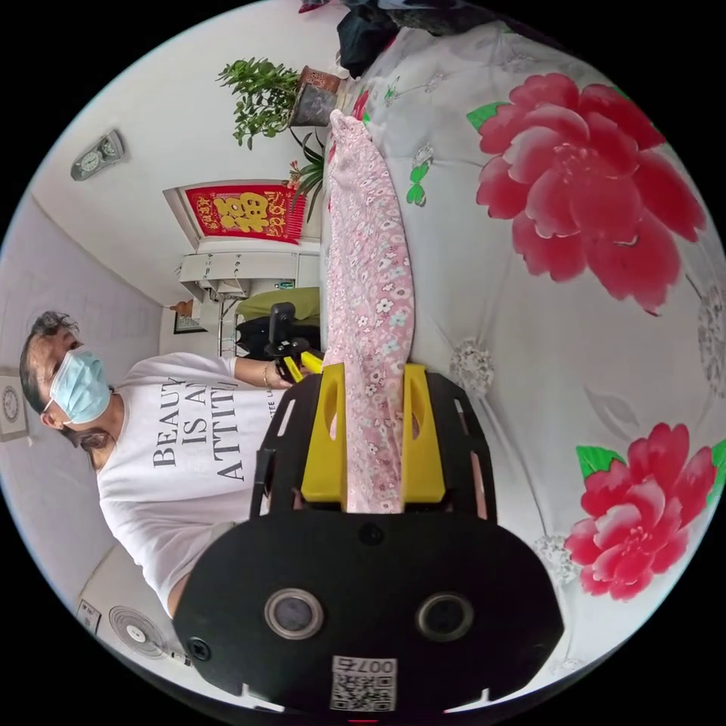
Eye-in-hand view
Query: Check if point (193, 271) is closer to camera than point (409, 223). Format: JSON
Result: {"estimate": false}
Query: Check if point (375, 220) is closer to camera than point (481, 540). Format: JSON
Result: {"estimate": false}
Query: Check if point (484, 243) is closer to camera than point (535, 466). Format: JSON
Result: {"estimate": false}
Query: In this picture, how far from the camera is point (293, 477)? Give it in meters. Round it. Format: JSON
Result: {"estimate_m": 0.06}
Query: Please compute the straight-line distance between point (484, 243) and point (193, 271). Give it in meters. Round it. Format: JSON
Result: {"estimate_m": 2.41}
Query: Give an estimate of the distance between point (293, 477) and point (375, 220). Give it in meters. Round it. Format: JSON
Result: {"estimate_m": 0.20}
